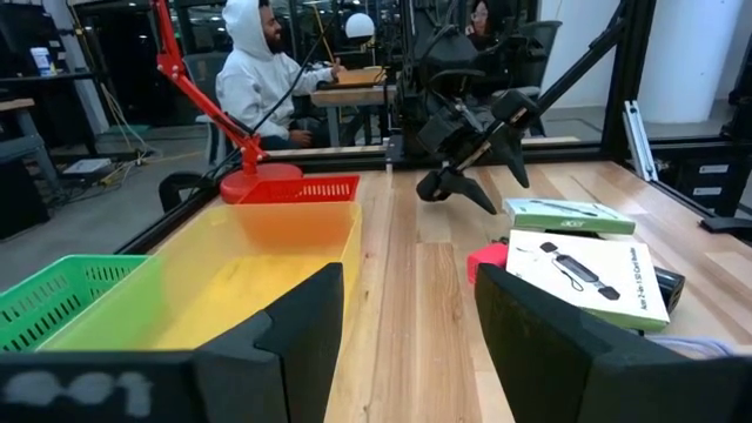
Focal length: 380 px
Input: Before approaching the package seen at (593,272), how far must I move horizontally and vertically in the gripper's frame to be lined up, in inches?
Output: The gripper should go 6.8 in right and 3.9 in down.
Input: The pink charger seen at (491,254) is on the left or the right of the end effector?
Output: Right!
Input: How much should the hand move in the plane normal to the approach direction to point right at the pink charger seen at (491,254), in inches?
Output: You'd move 4.0 in right and 4.3 in down.
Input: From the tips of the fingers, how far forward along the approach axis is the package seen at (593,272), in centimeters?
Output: Around 19.1 cm forward.
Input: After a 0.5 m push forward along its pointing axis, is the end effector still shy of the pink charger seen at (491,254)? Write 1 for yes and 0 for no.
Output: 0
